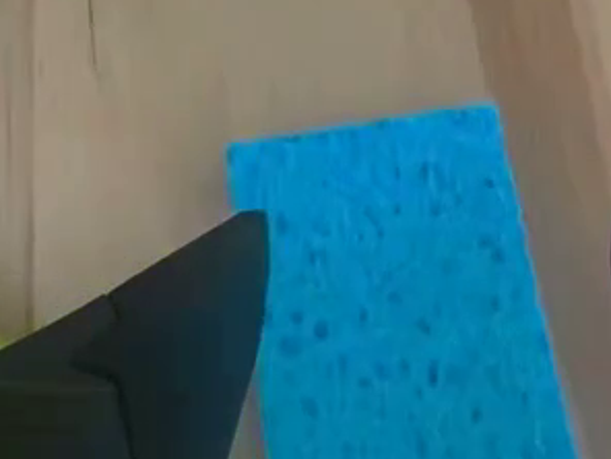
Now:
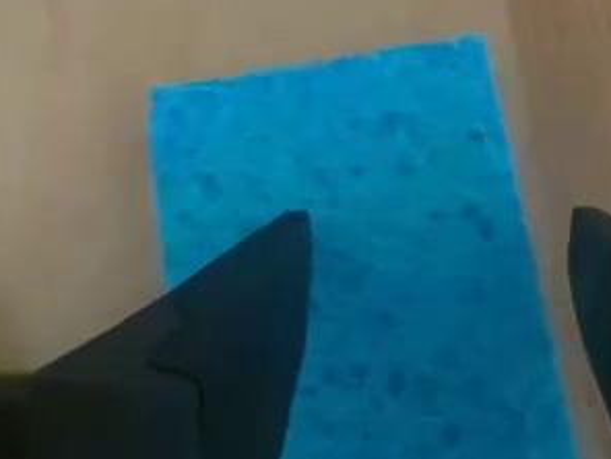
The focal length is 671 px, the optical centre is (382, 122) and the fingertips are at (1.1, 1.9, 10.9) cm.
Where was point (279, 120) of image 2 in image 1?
[335, 169]
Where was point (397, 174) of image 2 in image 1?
[430, 213]
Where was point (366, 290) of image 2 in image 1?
[407, 303]
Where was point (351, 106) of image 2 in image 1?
[392, 159]
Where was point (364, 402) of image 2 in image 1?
[408, 390]
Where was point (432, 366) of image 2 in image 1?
[460, 362]
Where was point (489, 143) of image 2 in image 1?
[500, 189]
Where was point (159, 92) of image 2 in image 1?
[237, 146]
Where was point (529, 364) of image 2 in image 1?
[534, 359]
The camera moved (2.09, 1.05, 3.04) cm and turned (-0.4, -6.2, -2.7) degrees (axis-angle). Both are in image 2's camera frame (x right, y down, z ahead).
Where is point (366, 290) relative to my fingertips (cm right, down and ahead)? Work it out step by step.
Match in image 1: (407, 303)
Lens distortion: small
With the camera's turn undone = (407, 303) rotated by (0.4, 6.2, 2.7) degrees = (472, 302)
Shift in x = 472 − 366 = 106 px
Pixels from centre = 472 − 382 = 90 px
Depth = (focal length × move right − pixels from centre × move ahead) / shift = (671 × 2.09 − 90 × 3.04) / 106 = (1402.39 − 273.6) / 106 = 1128.79 / 106 = 10.6 cm
Right of the camera = (x − centre x) × depth / focal length = (366 − 382) × 10.6 / 671 = -0.3 cm
Down from the camera = (y − centre y) × depth / focal length = (290 − 122) × 10.6 / 671 = 2.7 cm
Offset = (right, down, depth) − fingertips = (-0.3, 2.7, 10.6) − (1.1, 1.9, 10.9) = (-1.4, 0.8, -0.3) cm
Between the fingers? yes
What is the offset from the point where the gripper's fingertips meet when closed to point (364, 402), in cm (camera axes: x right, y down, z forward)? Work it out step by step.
Match in image 1: (408, 390)
Lens distortion: small
With the camera's turn undone = (408, 390) rotated by (0.4, 6.2, 2.7) degrees = (468, 390)
Shift in x = 468 − 364 = 104 px
Pixels from centre = 468 − 382 = 86 px
Depth = (focal length × move right − pixels from centre × move ahead) / shift = (671 × 2.09 − 86 × 3.04) / 104 = (1402.39 − 261.44) / 104 = 1140.95 / 104 = 11.0 cm
Right of the camera = (x − centre x) × depth / focal length = (364 − 382) × 11.0 / 671 = -0.3 cm
Down from the camera = (y − centre y) × depth / focal length = (402 − 122) × 11.0 / 671 = 4.6 cm
Offset = (right, down, depth) − fingertips = (-0.3, 4.6, 11.0) − (1.1, 1.9, 10.9) = (-1.4, 2.7, 0.1) cm
Between the fingers? no
